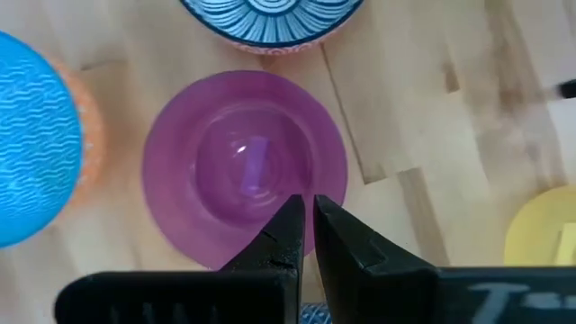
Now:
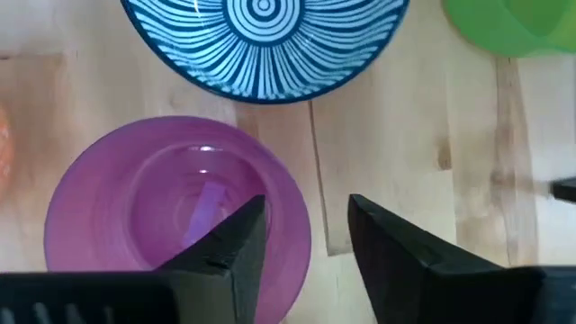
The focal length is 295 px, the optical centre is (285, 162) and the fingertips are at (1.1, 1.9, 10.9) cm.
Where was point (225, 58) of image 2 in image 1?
[251, 29]
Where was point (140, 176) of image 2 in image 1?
[200, 144]
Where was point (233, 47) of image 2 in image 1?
[255, 20]
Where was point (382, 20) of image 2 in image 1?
out of view
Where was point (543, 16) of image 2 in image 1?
out of view
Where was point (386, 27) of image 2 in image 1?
out of view
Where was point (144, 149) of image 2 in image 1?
[197, 118]
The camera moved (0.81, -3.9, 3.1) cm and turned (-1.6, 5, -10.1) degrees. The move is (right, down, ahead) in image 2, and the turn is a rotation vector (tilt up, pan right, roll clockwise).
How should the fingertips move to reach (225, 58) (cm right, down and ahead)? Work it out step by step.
Same point in image 1: (251, 29)
Lens distortion: small
Without the rotation = (251, 29) rotated by (1.6, -5, 10.1) degrees = (249, 11)
Parallax in y = 11 − 58 = -47 px
Pixels from centre = 11 − 162 = -151 px
Depth = (focal length × move down − pixels from centre × move ahead) / parallax = (295 × (-3.9) − (-151) × 3.1) / (-47) = (-1150.5 − (-468.1)) / (-47) = -682.4 / (-47) = 14.5 cm
Right of the camera = (x − centre x) × depth / focal length = (225 − 285) × 14.5 / 295 = -2.9 cm
Down from the camera = (y − centre y) × depth / focal length = (58 − 162) × 14.5 / 295 = -5.1 cm
From the fingertips = (right, down, depth) − fingertips = (-2.9, -5.1, 14.5) − (1.1, 1.9, 10.9) = (-4.0, -7.0, 3.6) cm
Would closing now pinch that exact spot? no
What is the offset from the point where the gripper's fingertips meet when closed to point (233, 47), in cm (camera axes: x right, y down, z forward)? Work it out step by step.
Same point in image 1: (255, 20)
Lens distortion: small
Without the rotation = (255, 20) rotated by (1.6, -5, 10.1) degrees = (255, 3)
Parallax in y = 3 − 47 = -44 px
Pixels from centre = 3 − 162 = -159 px
Depth = (focal length × move down − pixels from centre × move ahead) / parallax = (295 × (-3.9) − (-159) × 3.1) / (-44) = (-1150.5 − (-492.9)) / (-44) = -657.6 / (-44) = 14.9 cm
Right of the camera = (x − centre x) × depth / focal length = (233 − 285) × 14.9 / 295 = -2.6 cm
Down from the camera = (y − centre y) × depth / focal length = (47 − 162) × 14.9 / 295 = -5.8 cm
From the fingertips = (right, down, depth) − fingertips = (-2.6, -5.8, 14.9) − (1.1, 1.9, 10.9) = (-3.7, -7.7, 4.0) cm
Would closing now pinch that exact spot? no
